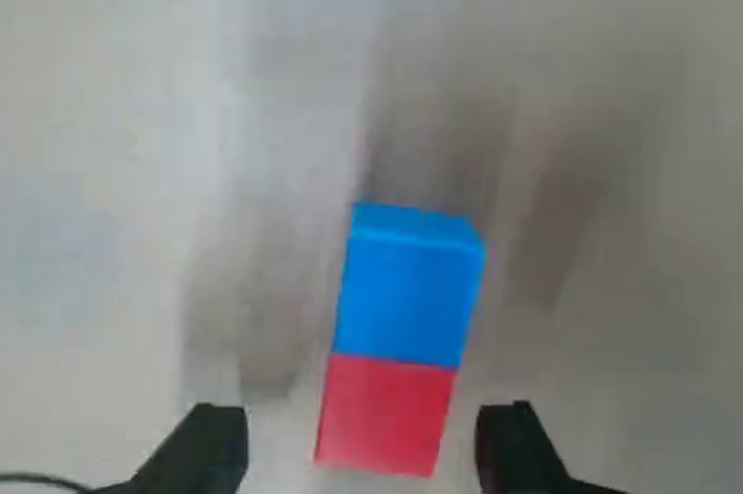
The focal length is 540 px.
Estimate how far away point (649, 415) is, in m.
0.19
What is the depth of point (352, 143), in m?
0.16
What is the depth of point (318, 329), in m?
0.18
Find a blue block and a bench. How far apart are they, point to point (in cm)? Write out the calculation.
Blue block: pixel (414, 279), depth ≈ 13.7 cm
Bench: pixel (89, 114), depth ≈ 15.8 cm
Gap across the image ≈ 10.7 cm
Depth gap = 15.8 - 13.7 = 2.1 cm
Straight-line distance = √(gap across the image² + depth gap²) = √(10.7² + 2.1²) = 10.9 cm
